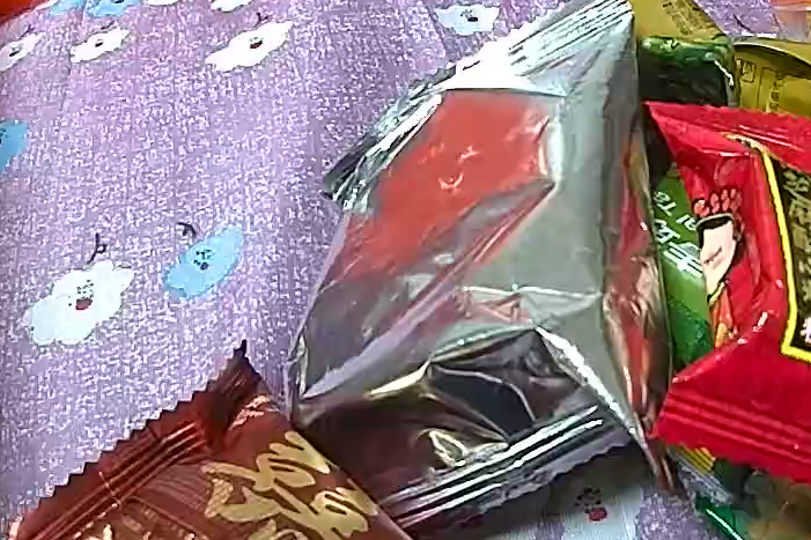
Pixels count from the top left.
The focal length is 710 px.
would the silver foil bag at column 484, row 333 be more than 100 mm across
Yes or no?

no

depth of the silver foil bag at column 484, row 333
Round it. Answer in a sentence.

The distance between the lens and the silver foil bag at column 484, row 333 is 10 cm.

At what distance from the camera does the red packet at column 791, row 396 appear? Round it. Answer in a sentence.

From the lens, the red packet at column 791, row 396 is about 8 cm away.

